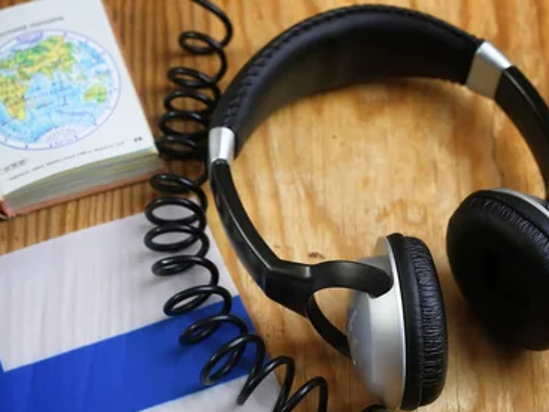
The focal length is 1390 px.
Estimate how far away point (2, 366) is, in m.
0.64
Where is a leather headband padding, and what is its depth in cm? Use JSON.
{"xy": [343, 58], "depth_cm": 67.2}
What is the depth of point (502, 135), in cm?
69.4
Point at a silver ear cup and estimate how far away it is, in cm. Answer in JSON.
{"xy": [379, 333], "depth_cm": 57.4}
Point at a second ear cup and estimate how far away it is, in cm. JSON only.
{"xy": [421, 321], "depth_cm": 57.1}
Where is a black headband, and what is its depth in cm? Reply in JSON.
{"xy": [343, 66], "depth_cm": 67.7}
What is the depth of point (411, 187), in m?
0.68
